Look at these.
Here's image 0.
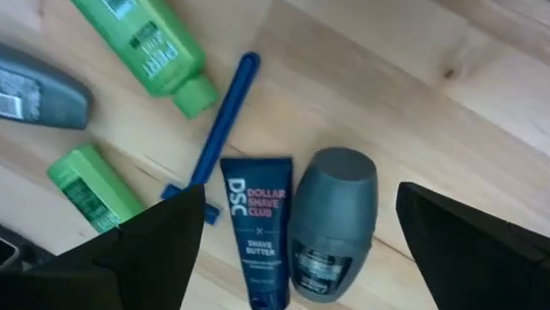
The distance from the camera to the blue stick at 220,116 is 18.4 cm.
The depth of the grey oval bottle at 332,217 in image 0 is 16.3 cm.
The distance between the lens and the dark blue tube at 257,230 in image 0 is 20.8 cm.
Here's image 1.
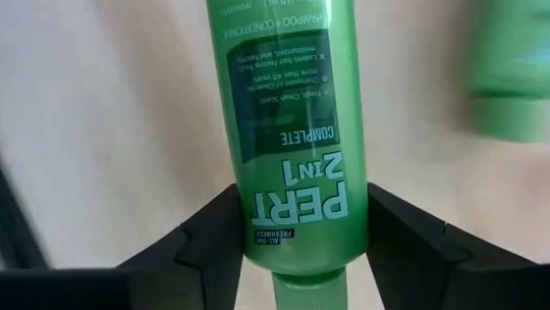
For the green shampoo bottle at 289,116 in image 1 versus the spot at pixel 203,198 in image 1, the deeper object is the spot at pixel 203,198 in image 1.
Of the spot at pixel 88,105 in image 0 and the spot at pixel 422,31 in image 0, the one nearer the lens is the spot at pixel 422,31 in image 0.
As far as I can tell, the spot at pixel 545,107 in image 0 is 15.7 cm from the camera.
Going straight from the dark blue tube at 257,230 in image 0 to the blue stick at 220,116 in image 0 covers 7.5 cm.
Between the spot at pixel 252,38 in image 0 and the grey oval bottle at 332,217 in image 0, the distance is 10.1 cm.
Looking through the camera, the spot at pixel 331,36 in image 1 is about 7.8 cm away.
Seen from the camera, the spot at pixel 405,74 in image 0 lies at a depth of 16.5 cm.
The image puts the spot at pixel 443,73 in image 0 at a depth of 16.1 cm.
